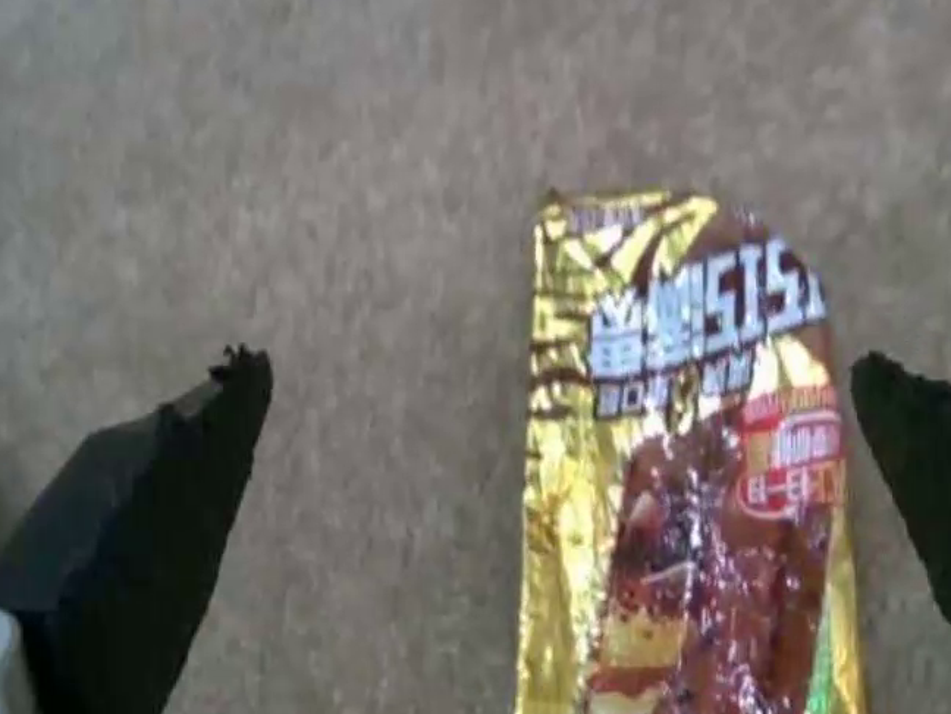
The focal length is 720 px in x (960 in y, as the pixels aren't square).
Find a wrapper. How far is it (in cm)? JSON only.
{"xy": [696, 553], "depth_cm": 15.7}
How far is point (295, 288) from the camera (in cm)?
21.6
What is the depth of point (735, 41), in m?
0.208
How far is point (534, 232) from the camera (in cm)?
20.4
